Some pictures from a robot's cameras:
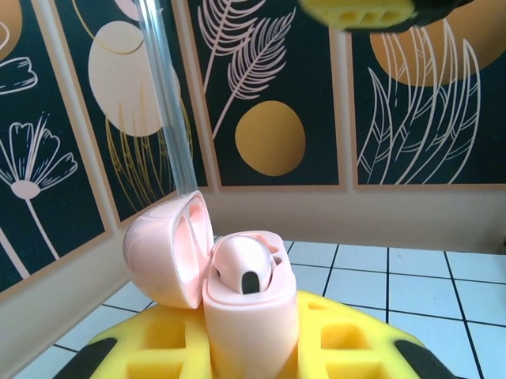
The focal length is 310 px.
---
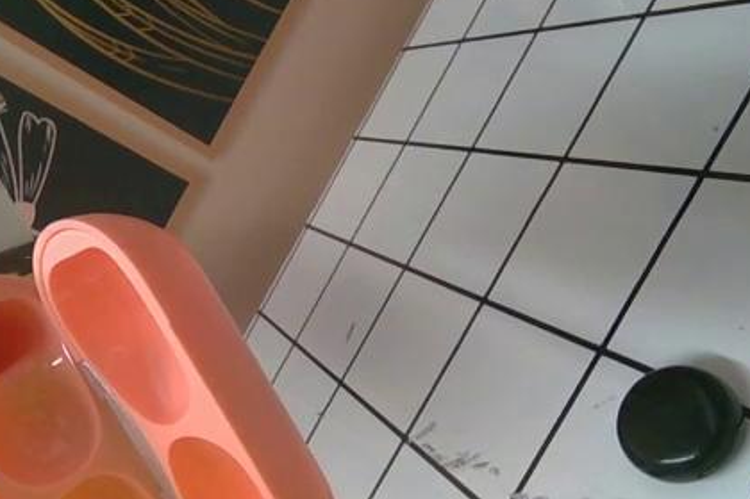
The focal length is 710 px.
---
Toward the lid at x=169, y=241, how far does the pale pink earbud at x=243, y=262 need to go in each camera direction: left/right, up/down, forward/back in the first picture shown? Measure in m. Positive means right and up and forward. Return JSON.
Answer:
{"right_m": -0.016, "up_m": 0.004, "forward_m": 0.001}
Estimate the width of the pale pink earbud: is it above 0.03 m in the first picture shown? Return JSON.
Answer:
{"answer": false}
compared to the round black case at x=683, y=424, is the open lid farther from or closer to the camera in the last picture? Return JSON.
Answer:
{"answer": "closer"}
